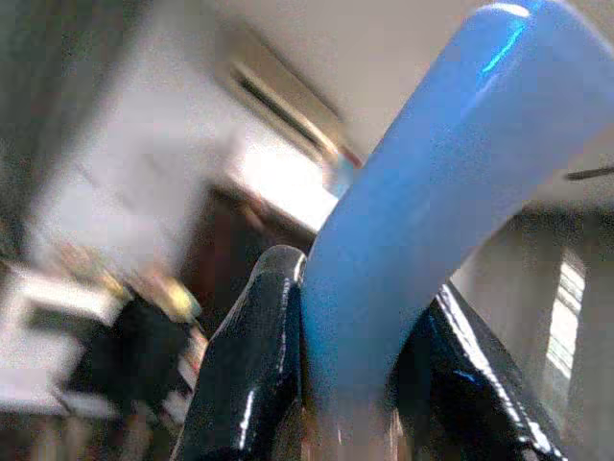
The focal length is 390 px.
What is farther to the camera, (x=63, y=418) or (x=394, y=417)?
(x=63, y=418)

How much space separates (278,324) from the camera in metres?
0.059

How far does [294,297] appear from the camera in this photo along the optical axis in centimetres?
6.6

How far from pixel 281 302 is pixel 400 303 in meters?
0.019

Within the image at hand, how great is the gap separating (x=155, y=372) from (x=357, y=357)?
91.5 cm

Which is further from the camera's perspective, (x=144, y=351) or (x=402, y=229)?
(x=144, y=351)

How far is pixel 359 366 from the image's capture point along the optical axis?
6.7 centimetres

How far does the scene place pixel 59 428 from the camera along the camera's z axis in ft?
2.626

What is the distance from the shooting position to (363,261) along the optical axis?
0.202 feet

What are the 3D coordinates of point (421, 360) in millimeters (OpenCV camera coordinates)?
(18, 20, 60)

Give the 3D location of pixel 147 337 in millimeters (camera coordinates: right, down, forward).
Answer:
(-358, 245, 874)

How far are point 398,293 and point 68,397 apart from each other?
1.032 metres

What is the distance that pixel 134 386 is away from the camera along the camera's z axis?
0.840m

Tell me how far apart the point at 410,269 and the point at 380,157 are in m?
0.018

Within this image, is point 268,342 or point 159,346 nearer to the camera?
point 268,342

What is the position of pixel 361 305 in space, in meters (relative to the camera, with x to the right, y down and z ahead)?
(0.009, 0.013, 0.063)

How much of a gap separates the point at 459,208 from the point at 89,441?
985 mm

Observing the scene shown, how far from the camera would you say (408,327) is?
64 millimetres

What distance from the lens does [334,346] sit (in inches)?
2.53

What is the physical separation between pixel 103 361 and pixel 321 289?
1.013 m

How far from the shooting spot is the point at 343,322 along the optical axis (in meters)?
0.064
